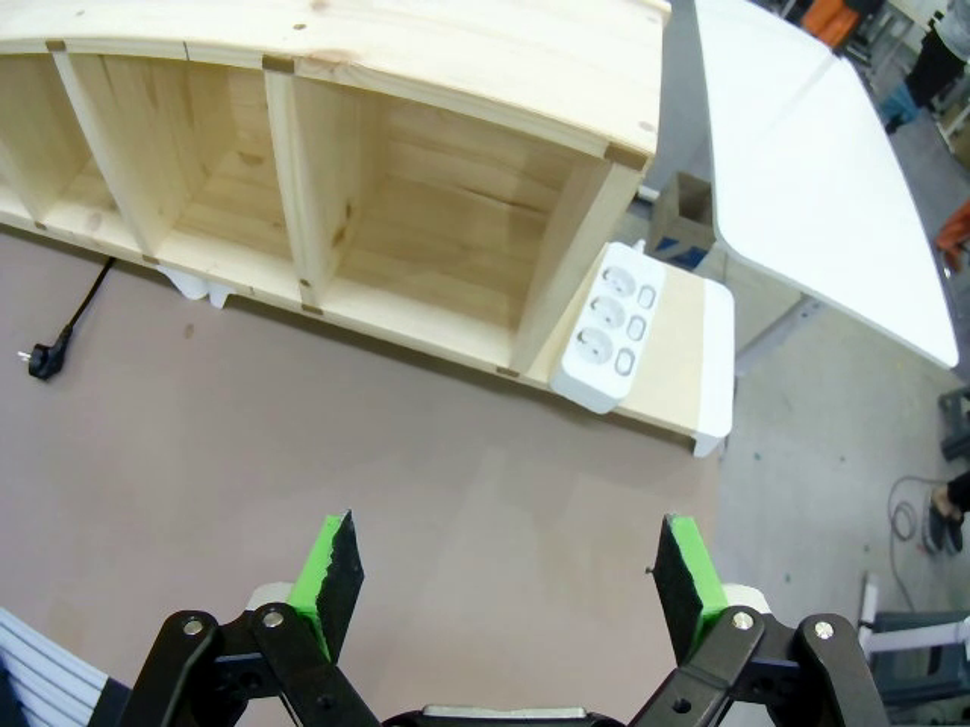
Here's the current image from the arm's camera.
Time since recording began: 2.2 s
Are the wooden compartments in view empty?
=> Yes, they look empty.
Can the hand, opened 20 cm, get around the white strip located at (x=610, y=332)?
=> yes
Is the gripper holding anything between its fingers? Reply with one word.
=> No
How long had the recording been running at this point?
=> The recording had been running for 2.2 s.
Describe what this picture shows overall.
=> A black gripper with two open fingers, each with a green part, points towards a light wooden shelf unit with open compartments. A white power strip rests beside the right end of the shelf, and a black plug lies on the brownish surface to the left. A white table, a cardboard box and parts of people can be seen in the background.
The white strip located at (x=610, y=332) is how far from the camera, in centimetres?
=> approx. 50.9 cm
